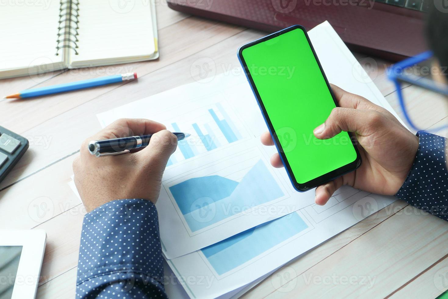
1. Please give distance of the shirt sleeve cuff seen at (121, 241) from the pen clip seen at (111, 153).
8.8 cm
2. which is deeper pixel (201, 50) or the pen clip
pixel (201, 50)
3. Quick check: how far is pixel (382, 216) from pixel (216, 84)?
25.6 cm
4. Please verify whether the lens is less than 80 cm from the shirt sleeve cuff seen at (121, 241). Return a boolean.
true
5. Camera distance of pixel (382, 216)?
47.8 cm
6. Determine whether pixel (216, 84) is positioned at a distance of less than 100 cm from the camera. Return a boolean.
true
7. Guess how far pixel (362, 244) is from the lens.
46.3 cm
